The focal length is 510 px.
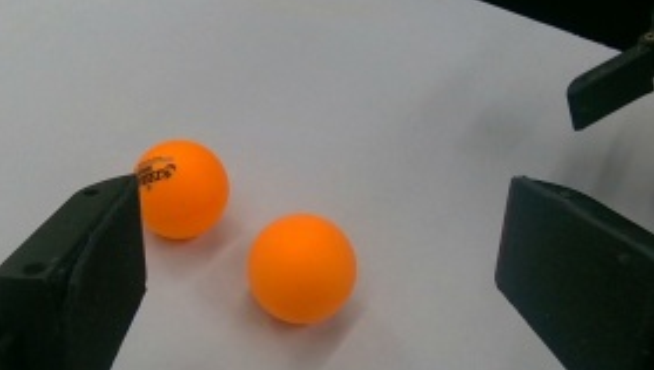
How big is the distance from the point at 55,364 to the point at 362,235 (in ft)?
0.584

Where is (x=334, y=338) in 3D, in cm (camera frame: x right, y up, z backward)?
(0.2, -5.8, -19.3)

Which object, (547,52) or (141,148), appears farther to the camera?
(547,52)

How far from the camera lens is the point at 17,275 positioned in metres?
0.061

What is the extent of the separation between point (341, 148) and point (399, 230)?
0.059m

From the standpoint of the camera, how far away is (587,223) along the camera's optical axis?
0.082 m

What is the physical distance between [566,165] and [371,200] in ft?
0.406

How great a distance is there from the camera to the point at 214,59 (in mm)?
312

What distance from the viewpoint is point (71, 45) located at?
0.295 metres

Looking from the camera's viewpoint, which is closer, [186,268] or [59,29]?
[186,268]

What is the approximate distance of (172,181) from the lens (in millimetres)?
185

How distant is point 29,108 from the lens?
0.816ft

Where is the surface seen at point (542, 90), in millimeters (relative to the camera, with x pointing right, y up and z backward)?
(141, 62, -355)

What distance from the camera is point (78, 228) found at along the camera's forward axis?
0.239 ft

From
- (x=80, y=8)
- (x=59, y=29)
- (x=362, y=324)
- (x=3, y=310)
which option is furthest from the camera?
(x=80, y=8)

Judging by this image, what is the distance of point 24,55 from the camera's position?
0.918 ft

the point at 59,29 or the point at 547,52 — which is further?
the point at 547,52

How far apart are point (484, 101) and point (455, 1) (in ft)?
0.467

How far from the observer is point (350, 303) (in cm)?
20.5

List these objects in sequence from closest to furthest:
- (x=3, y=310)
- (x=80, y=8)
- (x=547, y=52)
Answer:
(x=3, y=310), (x=80, y=8), (x=547, y=52)

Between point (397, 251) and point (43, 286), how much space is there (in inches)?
7.21

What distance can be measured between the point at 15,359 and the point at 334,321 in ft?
0.478

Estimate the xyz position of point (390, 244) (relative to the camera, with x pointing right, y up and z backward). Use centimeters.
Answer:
(2.8, -2.7, -23.2)
